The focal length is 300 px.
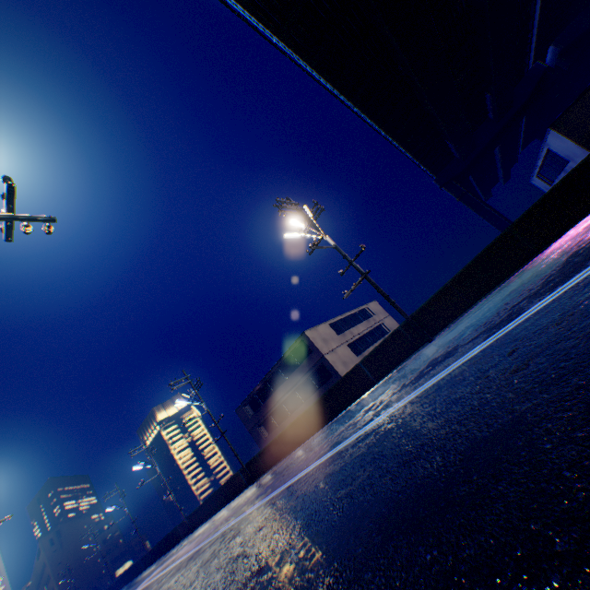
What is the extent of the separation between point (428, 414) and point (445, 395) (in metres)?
0.41

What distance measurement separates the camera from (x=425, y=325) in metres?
12.7

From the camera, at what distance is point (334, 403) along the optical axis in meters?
16.0

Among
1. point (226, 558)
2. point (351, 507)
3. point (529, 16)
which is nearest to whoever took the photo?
point (351, 507)

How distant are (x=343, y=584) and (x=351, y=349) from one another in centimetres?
3245

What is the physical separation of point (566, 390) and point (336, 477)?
3.72 meters

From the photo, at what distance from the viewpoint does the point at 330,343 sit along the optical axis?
3028 centimetres

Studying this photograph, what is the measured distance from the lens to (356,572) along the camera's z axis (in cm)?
201

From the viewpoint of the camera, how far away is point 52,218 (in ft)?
16.1

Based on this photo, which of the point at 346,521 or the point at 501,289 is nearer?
the point at 346,521

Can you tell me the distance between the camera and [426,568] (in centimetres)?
157

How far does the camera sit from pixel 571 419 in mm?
1717

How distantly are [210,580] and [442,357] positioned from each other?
6286 millimetres

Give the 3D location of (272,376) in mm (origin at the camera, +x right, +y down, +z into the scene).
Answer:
(-2570, 9282, 33562)

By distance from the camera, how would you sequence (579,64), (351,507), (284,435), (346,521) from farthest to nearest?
(579,64), (284,435), (351,507), (346,521)

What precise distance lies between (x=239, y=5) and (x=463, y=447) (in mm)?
15955

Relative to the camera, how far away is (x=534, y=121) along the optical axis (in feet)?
196

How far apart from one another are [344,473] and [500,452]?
3118mm

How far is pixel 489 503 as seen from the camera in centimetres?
163

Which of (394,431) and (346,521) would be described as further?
(394,431)

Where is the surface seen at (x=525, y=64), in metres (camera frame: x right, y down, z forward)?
(26.27, -26.17, 33.56)

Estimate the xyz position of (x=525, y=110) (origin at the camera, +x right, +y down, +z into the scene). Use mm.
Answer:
(28891, -23124, 36906)

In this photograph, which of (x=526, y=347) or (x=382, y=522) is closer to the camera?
(x=382, y=522)
